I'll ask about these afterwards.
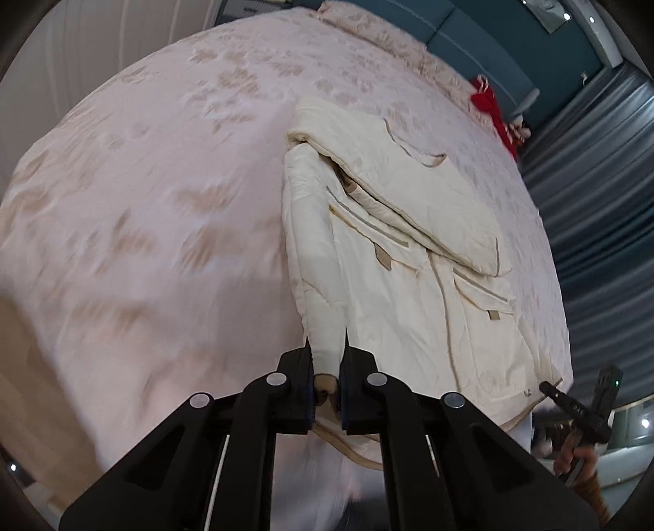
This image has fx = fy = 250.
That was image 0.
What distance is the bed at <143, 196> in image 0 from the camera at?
21.5 centimeters
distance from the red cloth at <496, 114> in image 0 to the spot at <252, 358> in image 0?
192.2 centimeters
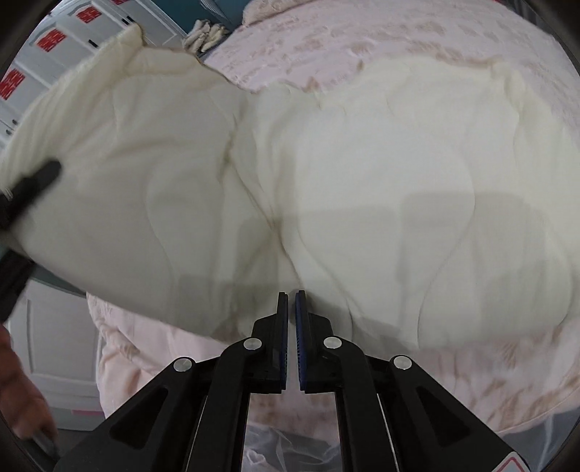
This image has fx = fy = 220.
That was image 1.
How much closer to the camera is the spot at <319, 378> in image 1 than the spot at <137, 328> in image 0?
11.1 centimeters
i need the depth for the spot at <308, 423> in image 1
13.8 centimeters
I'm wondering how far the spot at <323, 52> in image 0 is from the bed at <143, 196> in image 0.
75.3 centimeters
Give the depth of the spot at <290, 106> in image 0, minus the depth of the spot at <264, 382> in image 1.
33.4 centimeters
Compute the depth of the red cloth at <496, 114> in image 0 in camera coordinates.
119.3 centimeters
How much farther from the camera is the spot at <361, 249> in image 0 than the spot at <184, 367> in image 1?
21.7 centimeters
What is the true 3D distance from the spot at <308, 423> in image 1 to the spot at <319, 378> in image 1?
12.7 centimeters
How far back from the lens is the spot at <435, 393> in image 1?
4.6 centimeters
